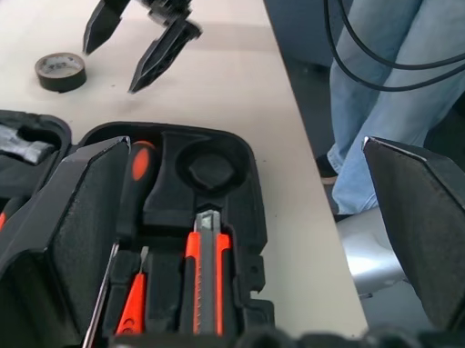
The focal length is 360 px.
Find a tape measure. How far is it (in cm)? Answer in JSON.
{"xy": [61, 73], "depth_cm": 37.7}
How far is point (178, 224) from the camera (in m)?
0.249
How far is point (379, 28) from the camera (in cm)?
79.1
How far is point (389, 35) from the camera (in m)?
0.791
